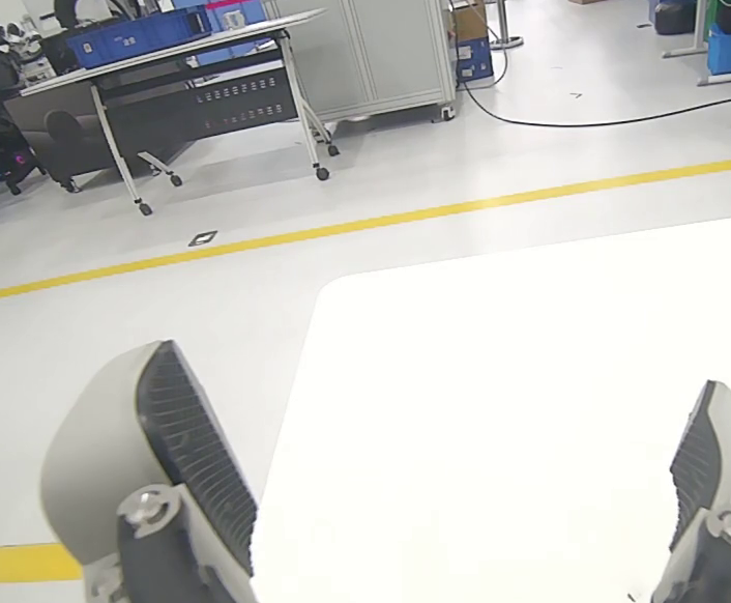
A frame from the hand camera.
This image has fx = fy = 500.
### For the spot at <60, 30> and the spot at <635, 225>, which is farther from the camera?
The spot at <60, 30>

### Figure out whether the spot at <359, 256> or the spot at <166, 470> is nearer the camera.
The spot at <166, 470>

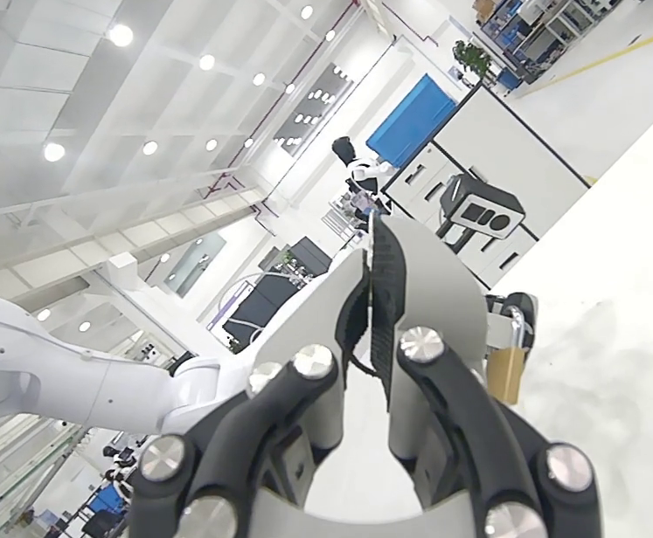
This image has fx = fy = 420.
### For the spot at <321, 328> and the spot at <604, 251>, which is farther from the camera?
The spot at <604, 251>

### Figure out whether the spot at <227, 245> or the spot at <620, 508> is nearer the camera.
The spot at <620, 508>

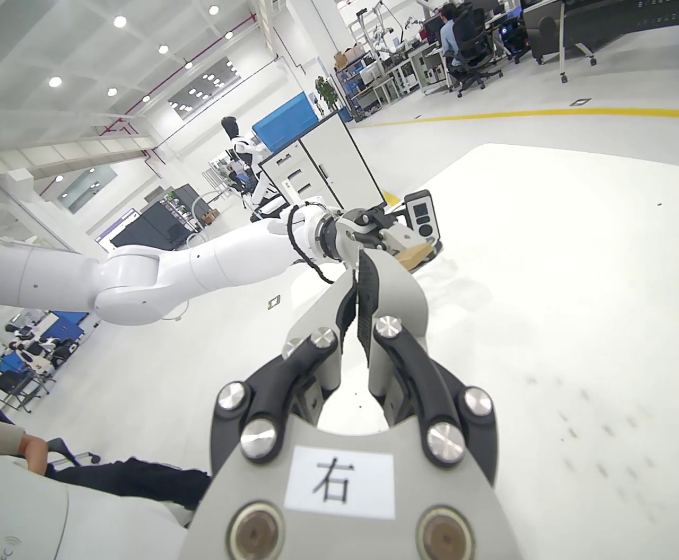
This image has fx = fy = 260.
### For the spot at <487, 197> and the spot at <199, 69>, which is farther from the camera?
The spot at <199, 69>

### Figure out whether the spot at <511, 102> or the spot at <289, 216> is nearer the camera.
The spot at <289, 216>

